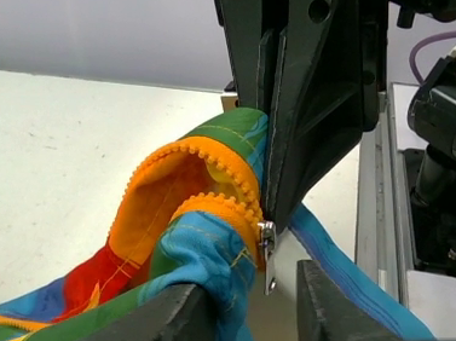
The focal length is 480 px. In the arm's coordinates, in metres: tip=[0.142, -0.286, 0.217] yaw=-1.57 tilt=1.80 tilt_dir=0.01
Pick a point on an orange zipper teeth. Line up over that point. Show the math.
Orange zipper teeth: pixel (212, 163)
Going straight down, the gripper lands at: (255, 269)
Offset right in the picture: about -0.015 m
Offset up in the picture: about 0.023 m
Picture right, in the arm's axes = (cos(yaw), sin(yaw)) = (cos(-1.57), sin(-1.57)) = (0.001, -1.000)
Picture up, in the arm's axes = (-sin(yaw), cos(yaw)) = (1.000, 0.001)
Move = offset right * picture right + offset up * picture up = -0.015 * (0.001, -1.000) + 0.023 * (1.000, 0.001) = (0.023, 0.015) m
Goal = tip + move = (0.142, -0.286) + (0.023, 0.015) = (0.165, -0.271) m
Distance to move = sqrt(0.023^2 + 0.015^2) = 0.027 m
Lined up already (within 0.02 m)? 0.027 >= 0.02, so no
